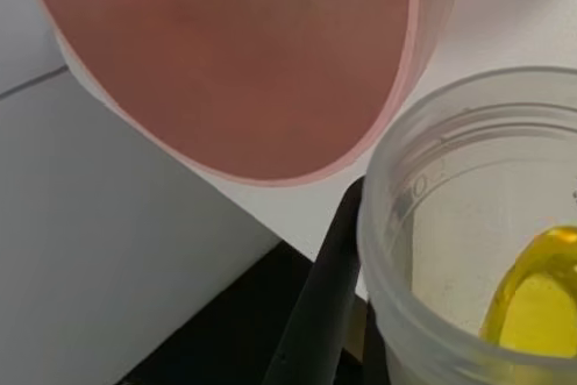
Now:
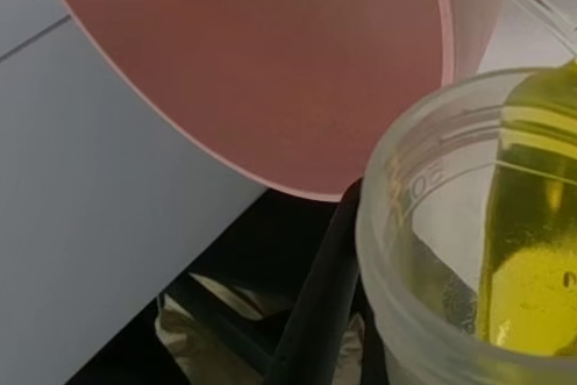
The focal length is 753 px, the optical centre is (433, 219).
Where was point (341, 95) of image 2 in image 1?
[308, 105]
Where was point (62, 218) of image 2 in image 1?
[4, 297]
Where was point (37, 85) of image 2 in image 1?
out of view
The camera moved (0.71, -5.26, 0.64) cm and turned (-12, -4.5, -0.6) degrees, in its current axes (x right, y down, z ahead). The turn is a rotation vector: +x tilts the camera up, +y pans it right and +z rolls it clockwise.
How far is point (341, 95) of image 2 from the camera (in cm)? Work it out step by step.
Same point in image 1: (308, 105)
Lens distortion: small
With the camera's turn undone = (308, 105) rotated by (12, 4.5, 0.6) degrees = (365, -63)
Disparity in y = -63 − 95 = -158 px
Pixels from centre = -63 − 219 = -282 px
Depth = (focal length × move down − pixels from centre × move ahead) ÷ disparity = (753 × (-5.26) − (-282) × 0.64) ÷ (-158) = (-3960.78 − (-180.48)) ÷ (-158) = -3780.3 ÷ (-158) = 23.9 cm
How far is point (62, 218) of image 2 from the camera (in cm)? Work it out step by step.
Same point in image 1: (4, 297)
Lens distortion: small
With the camera's turn undone = (4, 297) rotated by (12, 4.5, 0.6) degrees = (79, 135)
Disparity in y = 135 − 218 = -83 px
Pixels from centre = 135 − 219 = -84 px
Depth = (focal length × move down − pixels from centre × move ahead) ÷ disparity = (753 × (-5.26) − (-84) × 0.64) ÷ (-83) = (-3960.78 − (-53.76)) ÷ (-83) = -3907.02 ÷ (-83) = 47.1 cm
